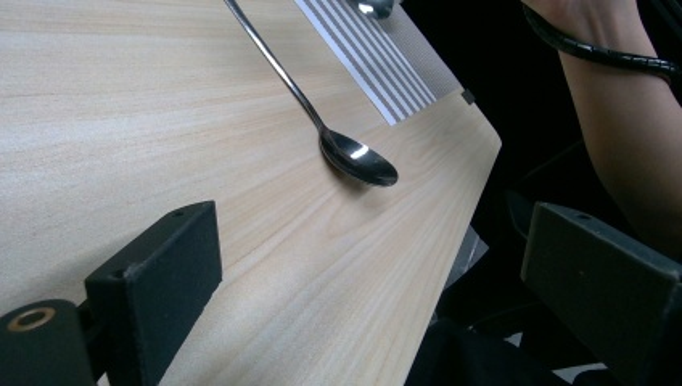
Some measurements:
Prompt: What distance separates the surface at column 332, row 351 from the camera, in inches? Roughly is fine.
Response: Estimated at 5 inches.

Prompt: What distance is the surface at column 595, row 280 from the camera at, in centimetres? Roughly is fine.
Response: Its depth is about 7 centimetres.

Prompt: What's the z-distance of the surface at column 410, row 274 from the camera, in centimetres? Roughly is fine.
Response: Depth: 19 centimetres.

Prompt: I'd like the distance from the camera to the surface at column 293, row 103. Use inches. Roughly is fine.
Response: Roughly 8 inches from the viewpoint.

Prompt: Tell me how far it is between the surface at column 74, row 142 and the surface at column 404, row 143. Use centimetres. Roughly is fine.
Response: Around 21 centimetres, point to point.

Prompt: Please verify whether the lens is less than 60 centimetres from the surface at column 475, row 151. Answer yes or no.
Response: Yes.

